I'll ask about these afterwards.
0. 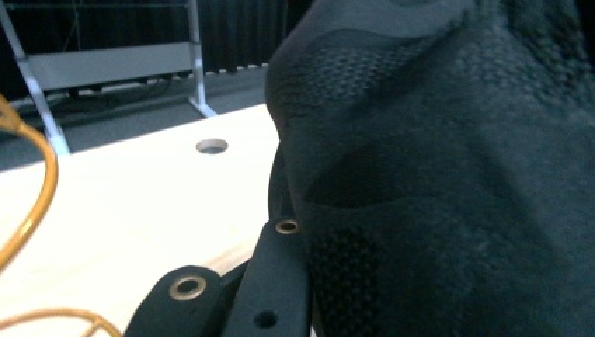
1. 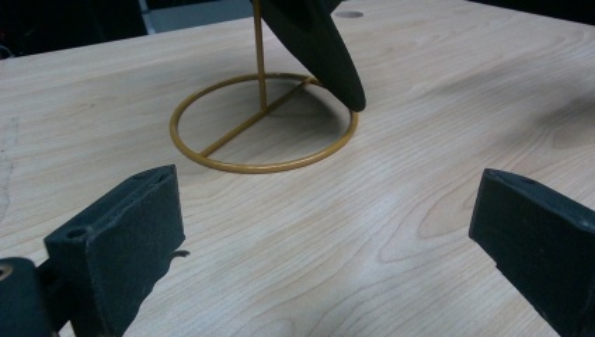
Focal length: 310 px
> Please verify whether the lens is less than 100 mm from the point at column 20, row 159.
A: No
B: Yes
A
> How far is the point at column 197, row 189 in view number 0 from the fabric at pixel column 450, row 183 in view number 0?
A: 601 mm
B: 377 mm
B
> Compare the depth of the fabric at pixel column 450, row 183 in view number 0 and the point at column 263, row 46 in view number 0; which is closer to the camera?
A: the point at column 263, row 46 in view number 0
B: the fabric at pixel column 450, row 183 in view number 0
B
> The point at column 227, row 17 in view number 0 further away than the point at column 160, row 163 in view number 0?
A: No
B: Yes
B
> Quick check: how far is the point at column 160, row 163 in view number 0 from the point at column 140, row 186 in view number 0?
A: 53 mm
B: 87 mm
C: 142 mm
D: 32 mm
A
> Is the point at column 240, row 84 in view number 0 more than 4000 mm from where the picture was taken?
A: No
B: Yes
A
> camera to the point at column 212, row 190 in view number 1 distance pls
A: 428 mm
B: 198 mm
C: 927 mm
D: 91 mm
B
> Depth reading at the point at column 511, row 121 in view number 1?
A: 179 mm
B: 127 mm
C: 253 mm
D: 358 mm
C
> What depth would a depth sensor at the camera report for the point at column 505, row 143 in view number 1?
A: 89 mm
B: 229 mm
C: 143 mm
B
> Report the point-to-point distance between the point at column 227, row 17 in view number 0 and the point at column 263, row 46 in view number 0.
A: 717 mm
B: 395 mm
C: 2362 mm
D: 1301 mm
B
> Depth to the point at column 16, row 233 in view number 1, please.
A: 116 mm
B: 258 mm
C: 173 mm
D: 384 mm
C
